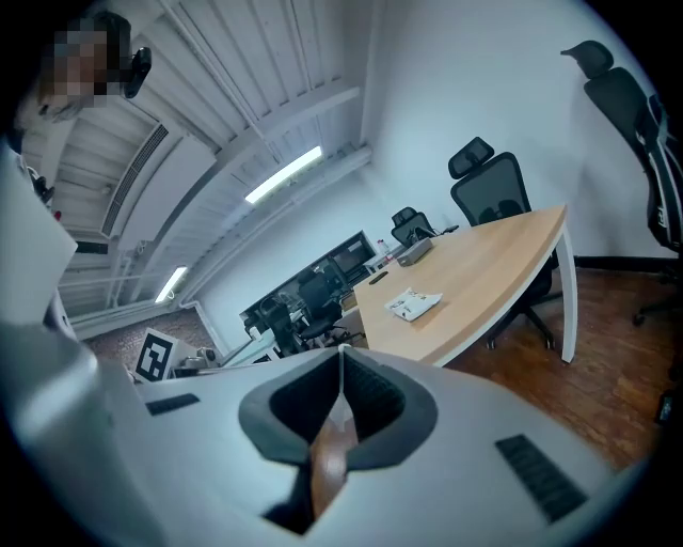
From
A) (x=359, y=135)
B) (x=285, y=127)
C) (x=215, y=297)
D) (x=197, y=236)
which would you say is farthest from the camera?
(x=215, y=297)

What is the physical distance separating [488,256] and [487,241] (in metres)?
0.141

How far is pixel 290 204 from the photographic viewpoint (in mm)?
2802

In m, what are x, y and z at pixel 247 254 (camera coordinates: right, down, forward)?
(-2.188, -0.393, 3.426)

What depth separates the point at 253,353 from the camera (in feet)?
4.926

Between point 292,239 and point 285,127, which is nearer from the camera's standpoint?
point 285,127

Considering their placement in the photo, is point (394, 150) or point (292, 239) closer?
point (394, 150)

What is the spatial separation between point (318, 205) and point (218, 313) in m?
3.746

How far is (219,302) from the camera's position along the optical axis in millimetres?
3561

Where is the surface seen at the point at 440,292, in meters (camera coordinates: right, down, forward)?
(0.299, 0.062, 0.442)

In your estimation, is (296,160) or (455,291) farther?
(296,160)

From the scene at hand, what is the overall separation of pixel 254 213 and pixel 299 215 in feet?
3.054

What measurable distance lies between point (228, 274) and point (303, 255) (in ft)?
6.492

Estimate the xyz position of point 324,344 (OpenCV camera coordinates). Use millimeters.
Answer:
(-265, 1174, 2465)

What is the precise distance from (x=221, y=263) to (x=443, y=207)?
418.2 cm

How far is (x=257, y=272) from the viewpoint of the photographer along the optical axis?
3.460 meters

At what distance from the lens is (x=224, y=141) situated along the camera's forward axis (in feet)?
4.607

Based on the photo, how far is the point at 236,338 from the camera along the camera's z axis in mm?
3625

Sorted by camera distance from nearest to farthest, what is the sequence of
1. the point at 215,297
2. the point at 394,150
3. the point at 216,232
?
the point at 394,150 → the point at 216,232 → the point at 215,297

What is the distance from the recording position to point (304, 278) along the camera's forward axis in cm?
231.8

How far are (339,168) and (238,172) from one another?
5.607 feet

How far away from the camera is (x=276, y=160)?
186.0cm

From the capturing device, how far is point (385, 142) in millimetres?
2030
